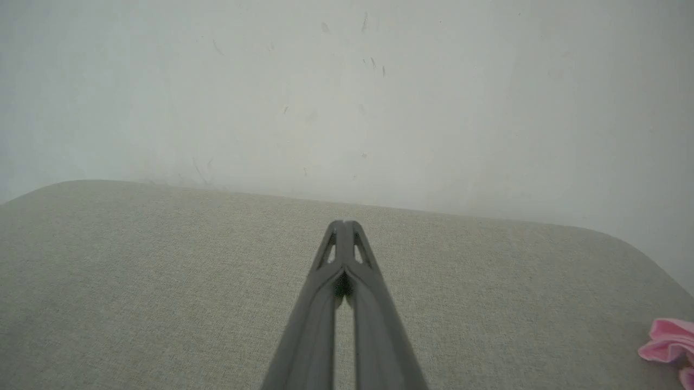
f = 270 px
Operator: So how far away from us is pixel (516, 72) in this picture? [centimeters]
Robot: 43.0 cm.
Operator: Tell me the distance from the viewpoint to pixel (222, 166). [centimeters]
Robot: 63.1 cm.
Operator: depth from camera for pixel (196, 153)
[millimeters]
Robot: 624 mm.
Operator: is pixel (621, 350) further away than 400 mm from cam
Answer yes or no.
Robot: No.
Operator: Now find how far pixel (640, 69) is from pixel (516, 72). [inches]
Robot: 7.4 in.
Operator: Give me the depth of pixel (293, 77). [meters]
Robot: 0.499 m.
